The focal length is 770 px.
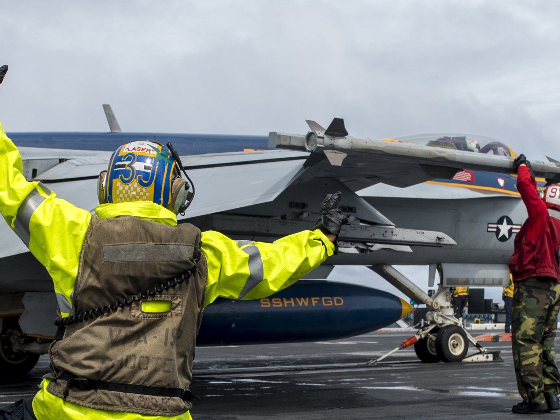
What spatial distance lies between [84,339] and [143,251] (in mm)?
325

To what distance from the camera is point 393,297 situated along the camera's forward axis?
11.1 m

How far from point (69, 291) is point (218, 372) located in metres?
9.19

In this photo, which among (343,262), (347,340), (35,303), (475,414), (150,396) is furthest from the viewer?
(347,340)

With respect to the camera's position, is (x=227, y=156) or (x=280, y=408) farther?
(x=227, y=156)

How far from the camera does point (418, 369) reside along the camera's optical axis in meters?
11.5

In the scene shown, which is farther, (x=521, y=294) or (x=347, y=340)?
(x=347, y=340)

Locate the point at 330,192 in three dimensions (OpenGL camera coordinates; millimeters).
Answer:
(635, 217, -9651)

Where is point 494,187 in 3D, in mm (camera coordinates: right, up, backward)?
(3290, 350, -11934)

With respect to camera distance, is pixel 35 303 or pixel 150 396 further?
pixel 35 303

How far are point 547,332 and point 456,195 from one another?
450 cm

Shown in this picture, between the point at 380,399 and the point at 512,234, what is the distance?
515 centimetres

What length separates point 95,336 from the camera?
7.69 feet

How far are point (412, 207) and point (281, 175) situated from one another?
10.9 feet

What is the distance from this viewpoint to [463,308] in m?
27.0

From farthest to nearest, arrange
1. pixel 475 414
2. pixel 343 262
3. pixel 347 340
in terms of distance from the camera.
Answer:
pixel 347 340 > pixel 343 262 > pixel 475 414

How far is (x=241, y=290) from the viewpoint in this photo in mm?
2685

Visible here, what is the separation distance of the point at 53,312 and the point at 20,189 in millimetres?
7339

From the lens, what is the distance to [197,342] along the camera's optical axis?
31.5ft

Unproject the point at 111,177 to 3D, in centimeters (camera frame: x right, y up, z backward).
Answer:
(-56, 11, -256)

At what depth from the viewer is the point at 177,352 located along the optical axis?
2.46 m

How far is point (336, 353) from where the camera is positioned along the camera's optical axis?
15.7m

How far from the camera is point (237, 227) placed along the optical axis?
936cm
